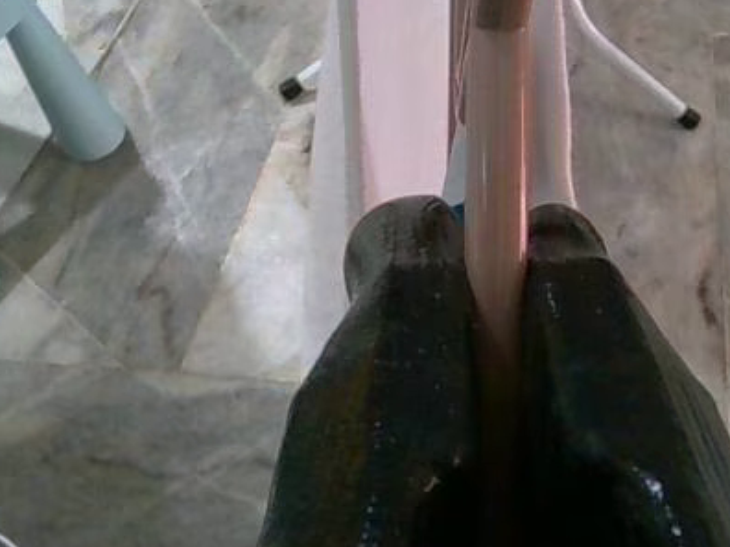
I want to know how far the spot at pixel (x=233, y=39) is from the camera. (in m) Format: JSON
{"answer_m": 1.196}

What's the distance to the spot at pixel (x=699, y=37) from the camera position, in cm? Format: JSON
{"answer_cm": 118.5}

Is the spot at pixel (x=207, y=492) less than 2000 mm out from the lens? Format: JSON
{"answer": true}

